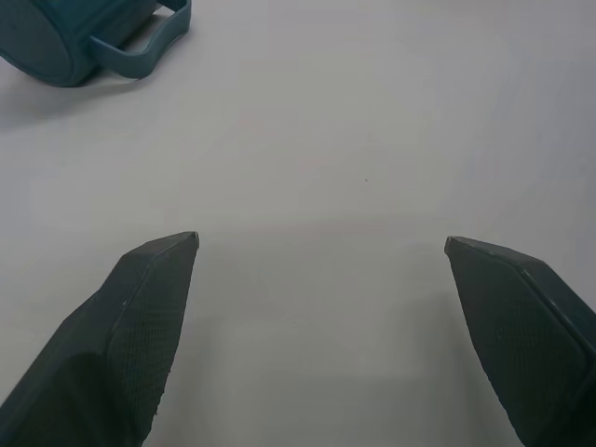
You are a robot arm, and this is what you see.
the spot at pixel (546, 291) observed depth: 6cm
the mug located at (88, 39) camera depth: 18cm
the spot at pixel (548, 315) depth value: 6cm
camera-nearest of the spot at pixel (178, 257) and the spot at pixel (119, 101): the spot at pixel (178, 257)
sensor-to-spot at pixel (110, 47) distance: 18cm
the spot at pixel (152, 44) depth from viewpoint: 19cm
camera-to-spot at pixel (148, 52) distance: 19cm
